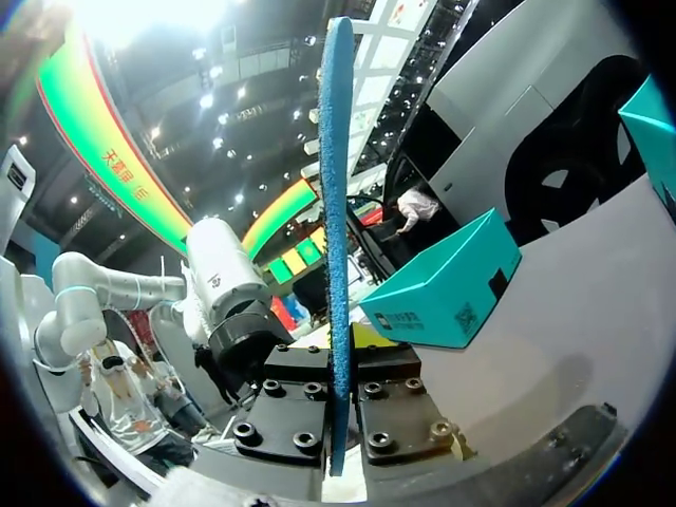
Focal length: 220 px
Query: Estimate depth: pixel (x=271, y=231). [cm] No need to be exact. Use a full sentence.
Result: The image puts pixel (x=271, y=231) at a depth of 748 cm.
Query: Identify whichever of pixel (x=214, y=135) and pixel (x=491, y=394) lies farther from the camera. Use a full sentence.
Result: Of the pair pixel (x=214, y=135) and pixel (x=491, y=394), the one farther out is pixel (x=214, y=135).
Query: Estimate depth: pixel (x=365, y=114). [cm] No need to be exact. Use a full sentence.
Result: The image puts pixel (x=365, y=114) at a depth of 655 cm.
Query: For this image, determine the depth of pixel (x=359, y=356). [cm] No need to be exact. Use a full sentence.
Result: The camera is separated from pixel (x=359, y=356) by 8 cm.
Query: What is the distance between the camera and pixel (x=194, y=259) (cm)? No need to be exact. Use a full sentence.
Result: The camera sees pixel (x=194, y=259) at a depth of 28 cm.
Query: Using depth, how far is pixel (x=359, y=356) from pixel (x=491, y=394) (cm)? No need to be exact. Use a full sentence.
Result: Pixel (x=359, y=356) and pixel (x=491, y=394) are 23 cm apart.
